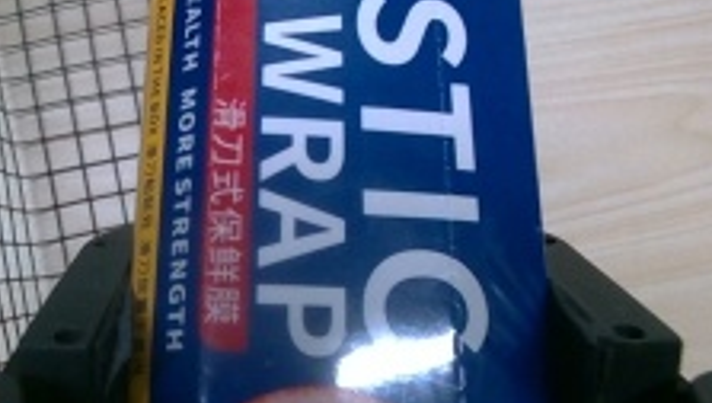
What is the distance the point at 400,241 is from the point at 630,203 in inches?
9.23

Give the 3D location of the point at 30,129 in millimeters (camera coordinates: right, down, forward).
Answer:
(-127, -28, 256)

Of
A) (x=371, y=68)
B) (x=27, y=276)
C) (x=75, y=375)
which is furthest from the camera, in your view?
(x=27, y=276)

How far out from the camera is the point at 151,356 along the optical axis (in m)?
0.08

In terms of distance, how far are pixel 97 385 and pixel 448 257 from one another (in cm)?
4.3

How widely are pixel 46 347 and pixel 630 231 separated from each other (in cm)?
26.6

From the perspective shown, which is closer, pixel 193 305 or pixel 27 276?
pixel 193 305

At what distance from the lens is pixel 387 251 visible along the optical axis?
3.27 inches

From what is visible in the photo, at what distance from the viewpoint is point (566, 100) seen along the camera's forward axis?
0.29 metres

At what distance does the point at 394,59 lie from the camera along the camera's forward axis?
0.09 m

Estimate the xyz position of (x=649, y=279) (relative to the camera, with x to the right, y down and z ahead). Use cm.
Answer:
(11.4, 3.1, 29.3)

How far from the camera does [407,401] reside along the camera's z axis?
0.255ft

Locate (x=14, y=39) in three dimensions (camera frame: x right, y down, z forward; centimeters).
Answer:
(-13.4, -6.4, 25.8)

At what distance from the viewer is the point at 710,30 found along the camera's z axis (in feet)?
1.01

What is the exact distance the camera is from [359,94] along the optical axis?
3.51 inches

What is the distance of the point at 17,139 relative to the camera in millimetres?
255

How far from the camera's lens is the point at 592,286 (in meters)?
0.09

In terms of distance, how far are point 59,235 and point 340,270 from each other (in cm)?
20.7

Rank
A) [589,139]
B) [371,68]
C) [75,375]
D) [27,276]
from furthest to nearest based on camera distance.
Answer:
[589,139], [27,276], [371,68], [75,375]

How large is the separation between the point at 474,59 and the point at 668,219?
230mm
